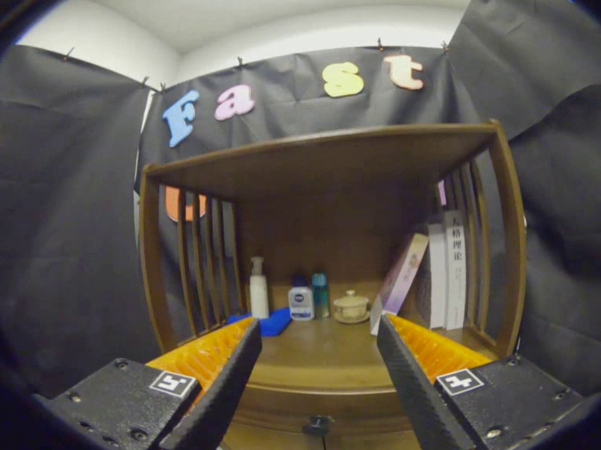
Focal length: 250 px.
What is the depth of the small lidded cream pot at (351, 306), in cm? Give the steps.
True span ~ 8.6 cm
Edge pixels: (330, 307), (369, 307)
Span in pixels = 369 - 330 = 39 px
Distance = focal length * true span / span in pixels = 250 * 8.6 / 39 = 55.1 cm
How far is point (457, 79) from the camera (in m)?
0.968
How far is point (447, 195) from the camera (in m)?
0.467
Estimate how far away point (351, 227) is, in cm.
60.4
